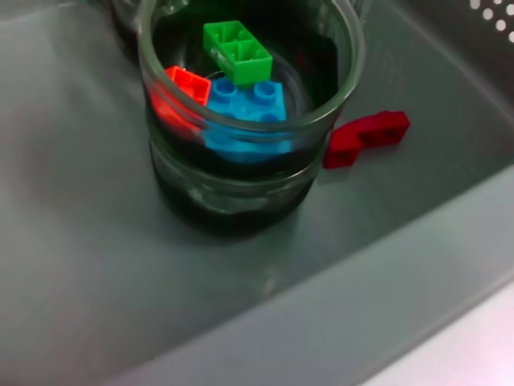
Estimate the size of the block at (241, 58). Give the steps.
Actual span ≈ 3.2 cm
Edges: (212, 23), (261, 81)
Apparent span = √((261 - 212)² + (81 - 23)²) = 76 px
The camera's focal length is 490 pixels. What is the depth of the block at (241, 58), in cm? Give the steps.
Distance from the camera = focal length · actual span / apparent span = 490 · 3.2 / 76 = 20.6 cm
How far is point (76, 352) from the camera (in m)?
0.19
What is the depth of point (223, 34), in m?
0.20
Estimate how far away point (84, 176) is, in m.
0.23
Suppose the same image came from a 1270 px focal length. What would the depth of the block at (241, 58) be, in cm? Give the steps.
Distance from the camera = focal length · actual span / apparent span = 1270 · 3.2 / 76 = 53.5 cm
